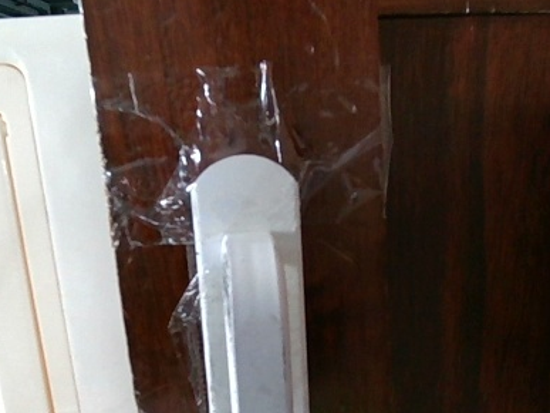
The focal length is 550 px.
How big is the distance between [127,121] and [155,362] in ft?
0.230

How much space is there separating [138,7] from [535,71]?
0.169 metres

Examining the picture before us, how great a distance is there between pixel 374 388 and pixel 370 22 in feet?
0.357

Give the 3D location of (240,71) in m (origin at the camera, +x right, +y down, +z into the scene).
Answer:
(-0.009, -0.036, 0.154)

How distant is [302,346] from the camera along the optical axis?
0.149 meters

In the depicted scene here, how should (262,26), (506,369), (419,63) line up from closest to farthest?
(262,26), (419,63), (506,369)

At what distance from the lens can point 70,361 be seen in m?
0.248

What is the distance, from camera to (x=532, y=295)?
0.249 meters

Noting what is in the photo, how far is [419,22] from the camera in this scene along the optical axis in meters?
0.229

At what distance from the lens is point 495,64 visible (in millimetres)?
234

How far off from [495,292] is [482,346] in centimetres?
2.7

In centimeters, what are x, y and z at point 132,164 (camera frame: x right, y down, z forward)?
(-3.9, -1.1, 15.6)

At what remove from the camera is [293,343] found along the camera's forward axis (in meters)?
0.146

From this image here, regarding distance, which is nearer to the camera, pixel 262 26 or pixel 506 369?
pixel 262 26

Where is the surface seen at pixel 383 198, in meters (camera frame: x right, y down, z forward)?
(0.032, -0.002, 0.163)

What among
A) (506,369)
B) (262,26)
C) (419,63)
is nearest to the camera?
(262,26)

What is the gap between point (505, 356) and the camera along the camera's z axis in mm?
253

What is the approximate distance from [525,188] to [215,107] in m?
0.156

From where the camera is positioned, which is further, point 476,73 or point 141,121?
point 476,73

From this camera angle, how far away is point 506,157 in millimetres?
239

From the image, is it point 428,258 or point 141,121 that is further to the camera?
point 428,258

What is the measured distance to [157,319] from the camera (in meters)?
0.162

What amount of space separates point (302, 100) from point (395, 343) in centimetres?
13.9
